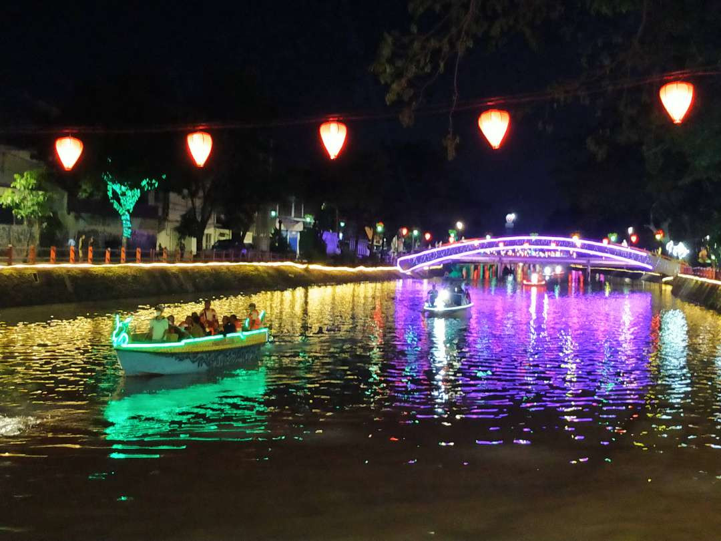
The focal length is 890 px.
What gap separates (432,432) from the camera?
50.5 feet

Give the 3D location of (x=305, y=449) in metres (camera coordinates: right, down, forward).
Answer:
(-0.86, 2.79, 13.93)

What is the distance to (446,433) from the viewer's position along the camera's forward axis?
15.2m

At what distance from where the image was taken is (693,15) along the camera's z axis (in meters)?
20.6

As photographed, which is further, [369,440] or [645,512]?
[369,440]

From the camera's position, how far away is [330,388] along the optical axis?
20.4 metres

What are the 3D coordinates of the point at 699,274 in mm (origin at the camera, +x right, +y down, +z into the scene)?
(24496, 313, 64312)

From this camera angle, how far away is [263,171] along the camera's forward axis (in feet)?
213

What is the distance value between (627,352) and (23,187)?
34.4m

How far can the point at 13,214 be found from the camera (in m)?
51.0

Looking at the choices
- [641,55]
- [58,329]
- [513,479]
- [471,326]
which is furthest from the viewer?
[471,326]

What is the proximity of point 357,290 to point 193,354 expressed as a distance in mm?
44457

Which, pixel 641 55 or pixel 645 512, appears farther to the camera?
pixel 641 55

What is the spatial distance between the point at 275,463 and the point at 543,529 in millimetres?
4426

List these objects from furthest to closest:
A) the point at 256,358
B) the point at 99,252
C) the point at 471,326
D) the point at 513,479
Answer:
1. the point at 99,252
2. the point at 471,326
3. the point at 256,358
4. the point at 513,479

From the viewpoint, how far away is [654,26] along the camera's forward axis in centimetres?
1484

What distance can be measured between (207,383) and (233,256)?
4503 centimetres

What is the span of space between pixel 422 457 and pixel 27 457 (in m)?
5.80

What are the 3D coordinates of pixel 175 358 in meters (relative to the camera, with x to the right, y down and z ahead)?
(-4.46, 2.12, 21.53)

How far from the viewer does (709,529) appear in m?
10.0

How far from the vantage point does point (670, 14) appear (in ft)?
51.7

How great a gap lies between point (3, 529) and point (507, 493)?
19.8 feet

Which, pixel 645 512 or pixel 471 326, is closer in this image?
pixel 645 512
